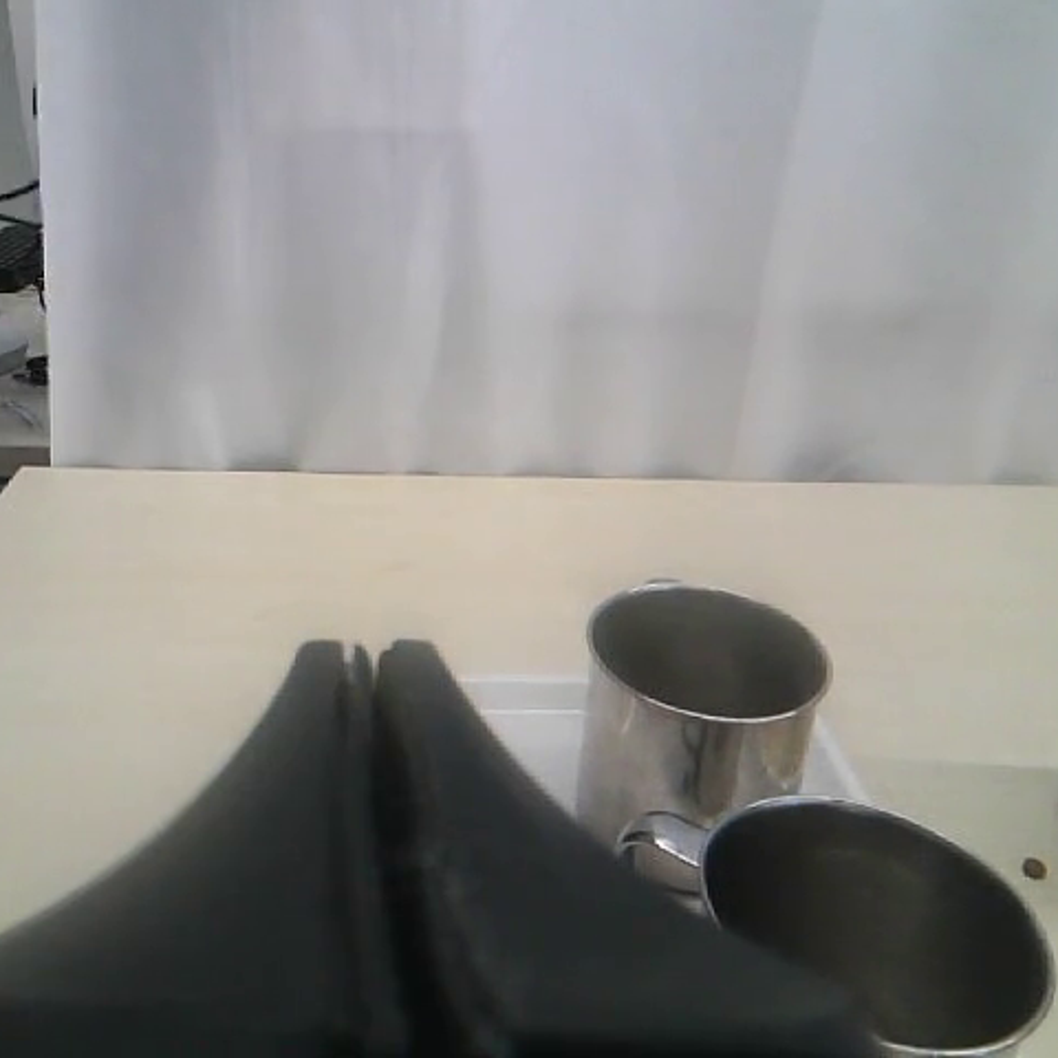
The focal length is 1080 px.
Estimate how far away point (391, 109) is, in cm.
60.0
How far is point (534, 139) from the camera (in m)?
0.61
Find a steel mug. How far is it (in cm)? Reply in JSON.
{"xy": [706, 688], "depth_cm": 42.3}
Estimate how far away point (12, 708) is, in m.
0.48
